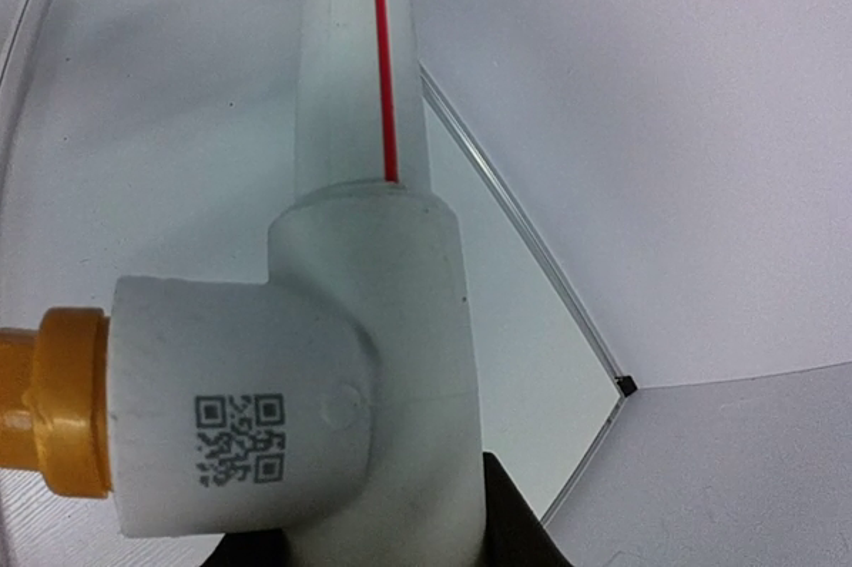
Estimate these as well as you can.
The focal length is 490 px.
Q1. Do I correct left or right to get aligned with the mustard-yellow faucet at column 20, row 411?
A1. left

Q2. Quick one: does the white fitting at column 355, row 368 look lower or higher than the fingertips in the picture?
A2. higher

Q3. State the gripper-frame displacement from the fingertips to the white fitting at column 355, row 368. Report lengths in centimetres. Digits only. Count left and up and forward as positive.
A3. [+0.6, +4.5, -1.5]

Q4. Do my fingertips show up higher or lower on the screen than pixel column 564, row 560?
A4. higher

